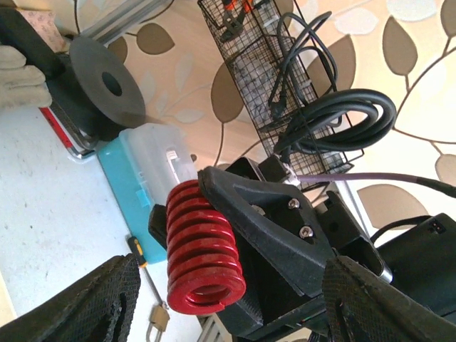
**Question:** What width must the gripper clear to close on the large red spring at 206,281? Roughly is fine. Use a full sentence.
**Answer:** The large red spring at 206,281 is approximately 0.03 m in width.

**Question:** How far is the large red spring at 206,281 from where the picture was taken? Roughly is fine. Use a full sentence.
**Answer:** The scene depth at the large red spring at 206,281 is 0.10 m.

**Question:** how long is the large red spring at 206,281
Roughly is fine. Use a full sentence.
**Answer:** A ruler laid along the large red spring at 206,281 would read about 0.05 m.

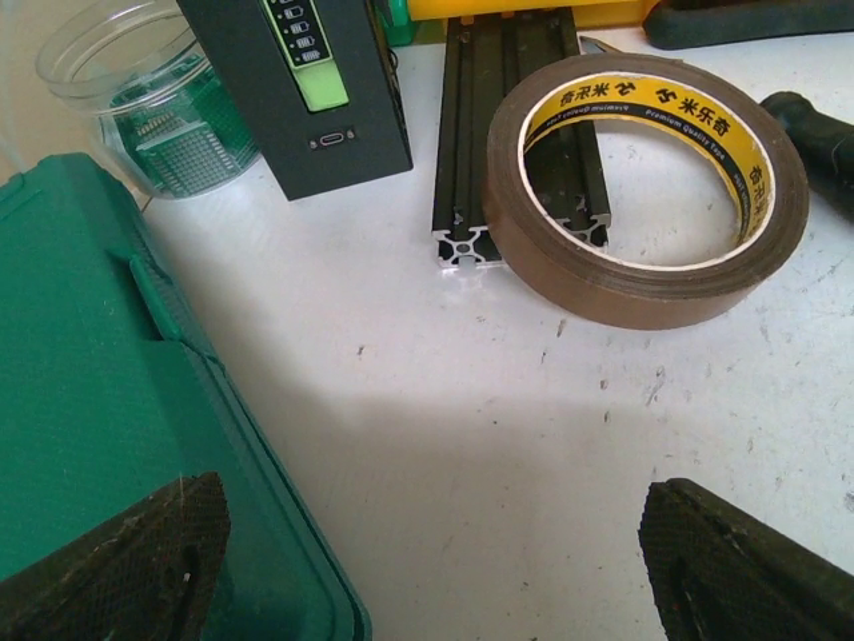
**Question:** What width must the gripper clear to close on the tape roll at 674,96? Roughly is fine. Use a full sentence.
**Answer:** The tape roll at 674,96 is approximately 0.09 m in width.

**Question:** How far is the tape roll at 674,96 from where the picture was taken? Roughly is fine. Use a full sentence.
**Answer:** The scene depth at the tape roll at 674,96 is 0.18 m.

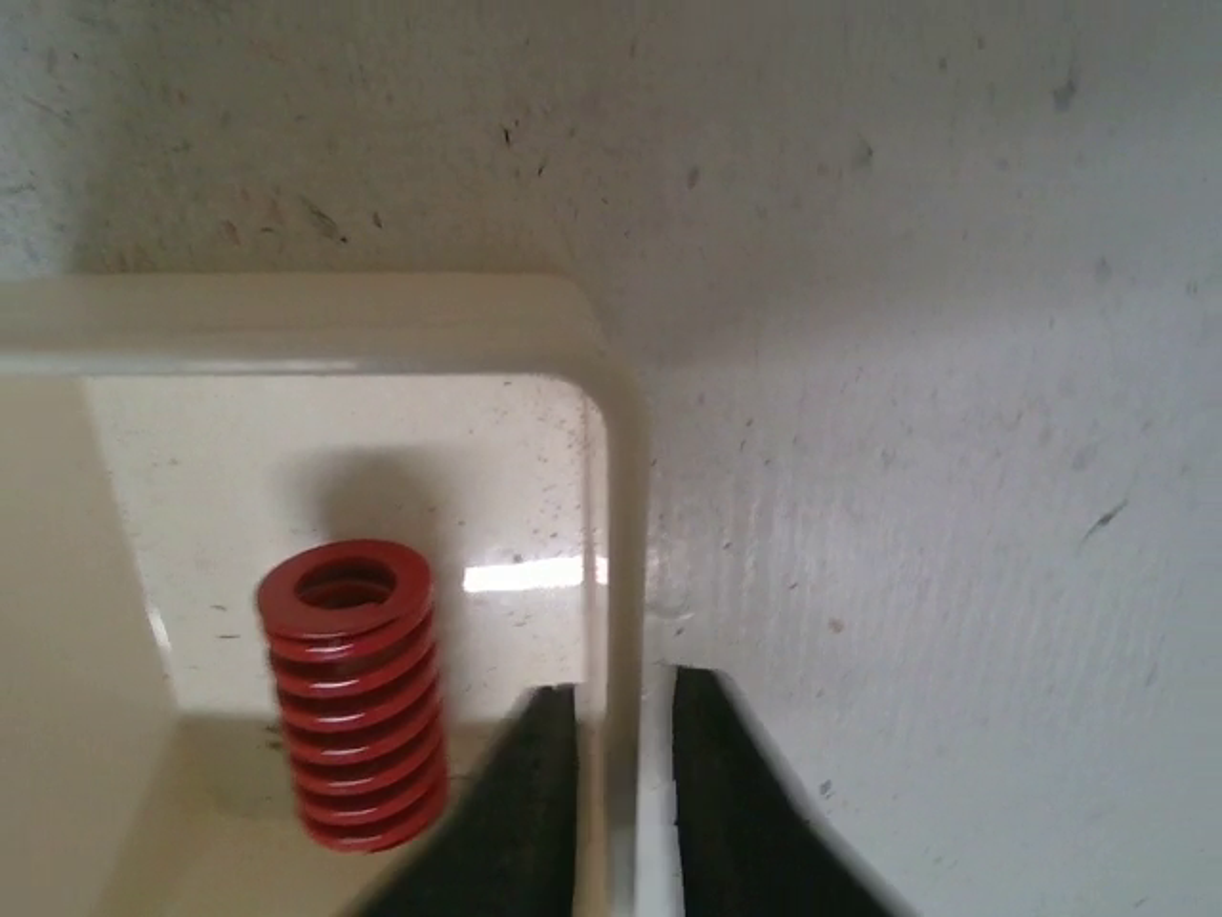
**Question:** What width must the gripper clear to close on the large spring at 371,788? Roughly is fine. Use a full sentence.
**Answer:** The large spring at 371,788 is approximately 0.03 m in width.

**Question:** How far is the large spring at 371,788 from where the picture was taken? Roughly is fine. Use a full sentence.
**Answer:** The scene depth at the large spring at 371,788 is 0.13 m.

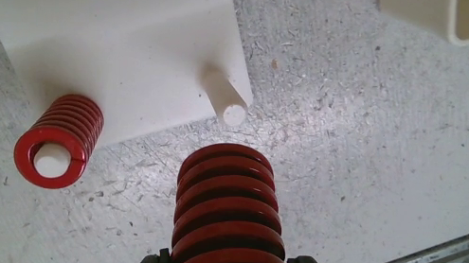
**Question:** How far is the white base plate at 110,8 from where the picture was taken? Roughly is fine. Use a full sentence.
**Answer:** The scene depth at the white base plate at 110,8 is 0.19 m.

